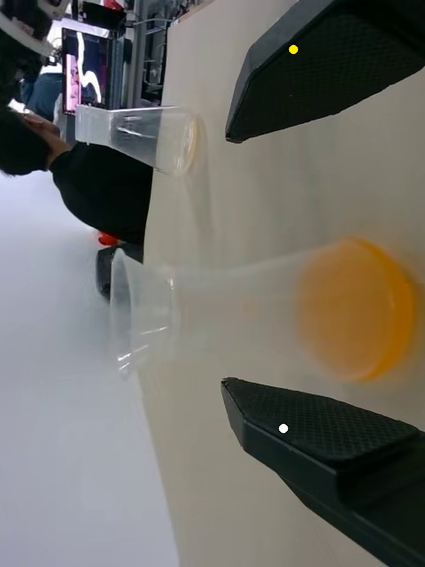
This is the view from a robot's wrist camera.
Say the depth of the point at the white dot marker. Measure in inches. 2.6
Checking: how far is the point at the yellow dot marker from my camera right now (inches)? 2.5
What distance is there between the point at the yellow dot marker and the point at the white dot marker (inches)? 2.8
